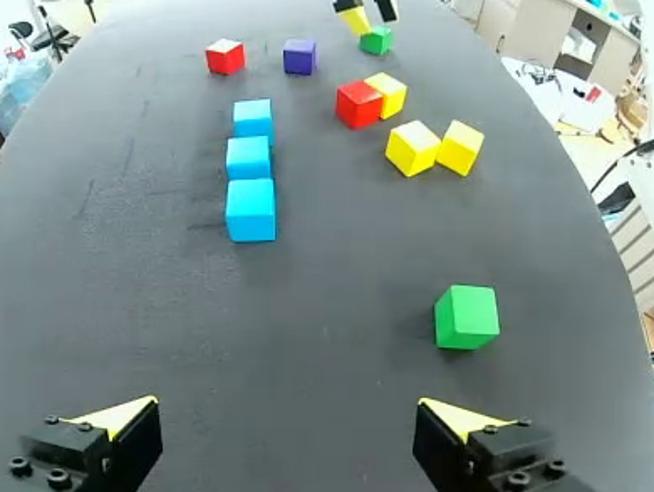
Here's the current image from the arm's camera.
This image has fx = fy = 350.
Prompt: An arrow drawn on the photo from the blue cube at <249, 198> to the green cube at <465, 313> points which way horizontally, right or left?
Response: right

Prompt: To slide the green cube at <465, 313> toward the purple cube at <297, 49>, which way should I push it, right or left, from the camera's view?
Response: left

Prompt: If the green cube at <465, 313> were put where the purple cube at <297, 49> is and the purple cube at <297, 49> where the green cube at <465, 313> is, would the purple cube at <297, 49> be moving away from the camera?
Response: no

